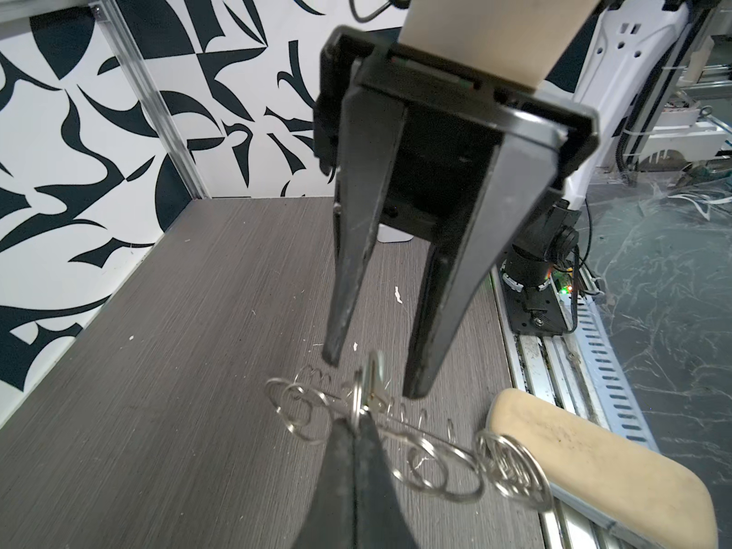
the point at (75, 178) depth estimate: 54.0 centimeters
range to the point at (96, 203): 57.9 centimeters
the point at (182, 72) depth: 64.3 centimeters
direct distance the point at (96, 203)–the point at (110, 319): 22.3 centimeters
